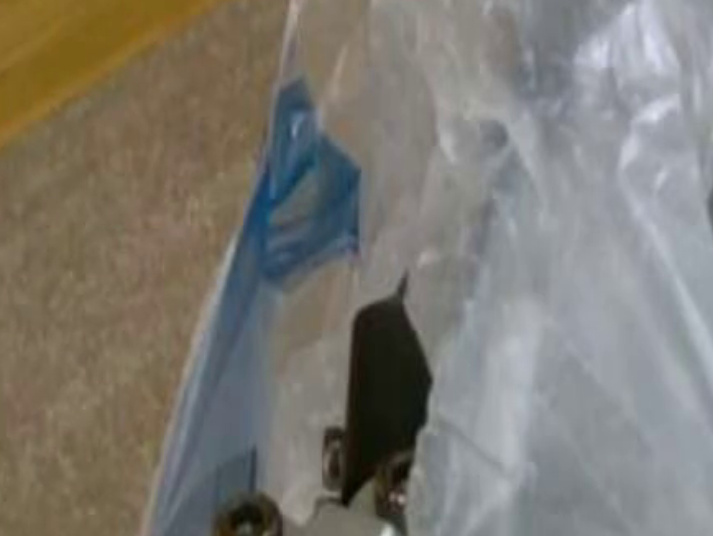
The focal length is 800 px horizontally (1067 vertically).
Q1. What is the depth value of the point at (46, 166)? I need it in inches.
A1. 20.3 in

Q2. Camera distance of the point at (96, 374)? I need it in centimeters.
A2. 44.9 cm

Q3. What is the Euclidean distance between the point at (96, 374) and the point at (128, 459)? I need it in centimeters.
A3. 4.6 cm

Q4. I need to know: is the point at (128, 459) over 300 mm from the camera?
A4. Yes

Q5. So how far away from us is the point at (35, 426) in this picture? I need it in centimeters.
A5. 43.6 cm

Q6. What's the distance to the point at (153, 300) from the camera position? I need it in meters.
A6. 0.468 m

